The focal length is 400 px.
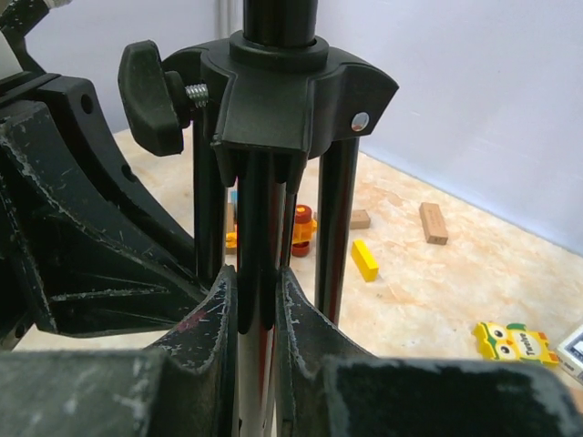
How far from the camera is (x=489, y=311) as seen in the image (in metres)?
0.464

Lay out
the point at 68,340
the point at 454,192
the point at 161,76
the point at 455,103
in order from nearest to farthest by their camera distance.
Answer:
the point at 161,76 < the point at 68,340 < the point at 455,103 < the point at 454,192

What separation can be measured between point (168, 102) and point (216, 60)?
1.8cm

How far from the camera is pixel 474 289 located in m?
0.488

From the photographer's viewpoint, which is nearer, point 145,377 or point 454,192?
point 145,377

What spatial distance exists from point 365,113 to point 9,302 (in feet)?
0.511

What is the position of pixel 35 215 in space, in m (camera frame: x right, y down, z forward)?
(-0.093, -0.001, 0.137)

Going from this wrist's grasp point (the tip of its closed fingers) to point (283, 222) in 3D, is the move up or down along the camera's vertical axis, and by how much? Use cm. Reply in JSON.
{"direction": "up", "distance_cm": 2.0}

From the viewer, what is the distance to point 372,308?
1.482 feet

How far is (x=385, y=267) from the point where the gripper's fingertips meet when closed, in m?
0.382

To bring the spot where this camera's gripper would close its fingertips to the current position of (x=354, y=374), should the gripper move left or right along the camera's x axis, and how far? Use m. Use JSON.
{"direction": "right", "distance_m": 0.017}

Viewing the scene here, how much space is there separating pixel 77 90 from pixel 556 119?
0.581 m

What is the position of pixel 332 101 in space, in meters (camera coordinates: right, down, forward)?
(0.011, -0.033, 0.113)

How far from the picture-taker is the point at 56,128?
133 mm

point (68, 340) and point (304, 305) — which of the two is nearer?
point (304, 305)

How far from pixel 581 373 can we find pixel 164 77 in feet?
1.555

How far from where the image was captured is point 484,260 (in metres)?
0.531

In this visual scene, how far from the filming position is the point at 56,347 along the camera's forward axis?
374 millimetres

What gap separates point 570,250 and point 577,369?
24.2 cm

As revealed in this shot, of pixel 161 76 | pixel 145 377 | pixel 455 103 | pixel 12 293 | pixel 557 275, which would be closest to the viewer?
pixel 145 377

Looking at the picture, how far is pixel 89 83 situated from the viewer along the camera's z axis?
5.98 inches

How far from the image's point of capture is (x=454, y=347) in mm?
423

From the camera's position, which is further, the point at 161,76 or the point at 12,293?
the point at 12,293

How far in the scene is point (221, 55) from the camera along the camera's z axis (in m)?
0.110

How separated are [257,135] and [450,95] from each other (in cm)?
58.8

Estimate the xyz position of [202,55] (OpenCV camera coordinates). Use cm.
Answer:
(-2.5, -4.6, 11.0)

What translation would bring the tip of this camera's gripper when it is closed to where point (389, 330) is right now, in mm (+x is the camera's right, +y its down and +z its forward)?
(117, 100, 282)
